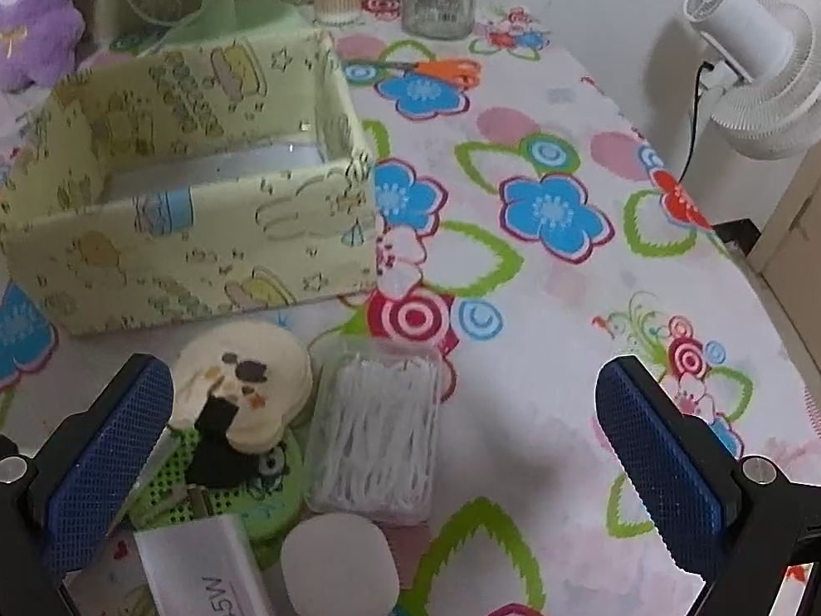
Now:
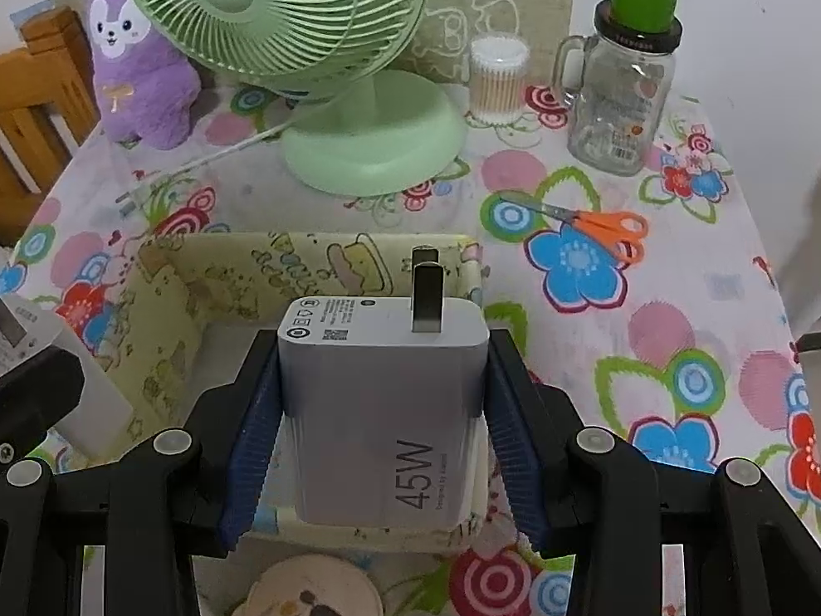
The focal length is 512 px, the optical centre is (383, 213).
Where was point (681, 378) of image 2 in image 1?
[535, 151]
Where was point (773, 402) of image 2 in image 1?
[628, 163]
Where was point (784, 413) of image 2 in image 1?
[643, 170]
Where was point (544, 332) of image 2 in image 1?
[402, 134]
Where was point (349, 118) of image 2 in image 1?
[215, 24]
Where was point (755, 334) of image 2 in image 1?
[596, 122]
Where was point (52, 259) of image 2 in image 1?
out of view
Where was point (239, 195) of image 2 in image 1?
hidden
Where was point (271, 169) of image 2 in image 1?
hidden
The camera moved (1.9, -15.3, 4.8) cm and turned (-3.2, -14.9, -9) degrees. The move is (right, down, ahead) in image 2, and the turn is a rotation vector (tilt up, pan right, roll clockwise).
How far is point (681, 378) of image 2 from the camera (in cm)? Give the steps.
In image 1: (535, 151)
Lens distortion: too large to triangulate
Depth by eye ≈ 29.0 cm
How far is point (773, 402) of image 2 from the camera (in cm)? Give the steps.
In image 1: (628, 163)
Lens distortion: too large to triangulate
Depth by eye ≈ 26.3 cm
